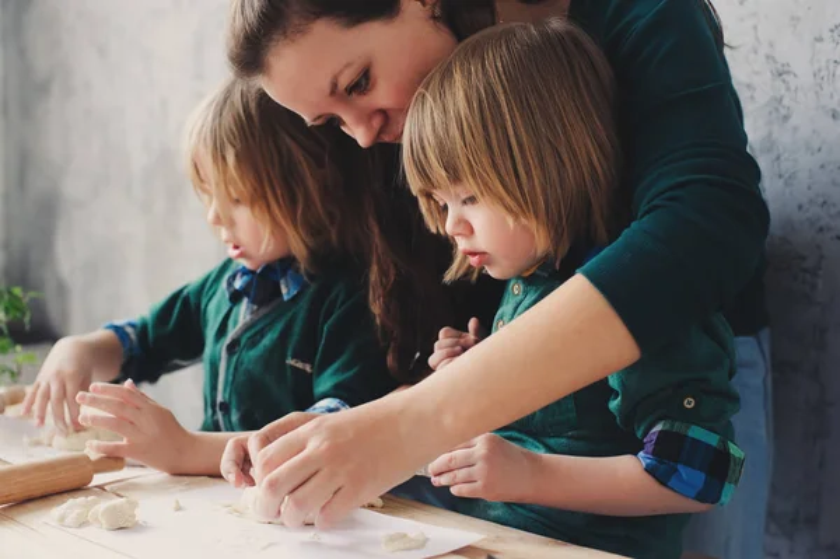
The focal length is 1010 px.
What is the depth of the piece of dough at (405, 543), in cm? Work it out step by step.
Opposite edges: (383, 542), (427, 542)
True span: about 4.0 cm
Apparent span = 427 - 383 = 44 px
Depth = focal length * true span / apparent span = 1010 * 4.0 / 44 = 91.8 cm
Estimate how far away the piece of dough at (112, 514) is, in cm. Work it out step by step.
Opposite edges: (88, 517), (137, 511)
True span: about 4.7 cm
Apparent span = sqrt((137 - 88)^2 + (517 - 511)^2) = 49 px
Depth = focal length * true span / apparent span = 1010 * 4.7 / 49 = 96.9 cm
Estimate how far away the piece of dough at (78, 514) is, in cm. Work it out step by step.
Opposite edges: (52, 520), (100, 499)
True span: about 5.2 cm
Apparent span = sqrt((100 - 52)^2 + (520 - 499)^2) = 52 px
Depth = focal length * true span / apparent span = 1010 * 5.2 / 52 = 101.0 cm
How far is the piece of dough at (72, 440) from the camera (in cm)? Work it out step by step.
Opposite edges: (28, 445), (120, 437)
True span: about 12.1 cm
Apparent span = sqrt((120 - 28)^2 + (445 - 437)^2) = 92 px
Depth = focal length * true span / apparent span = 1010 * 12.1 / 92 = 132.8 cm
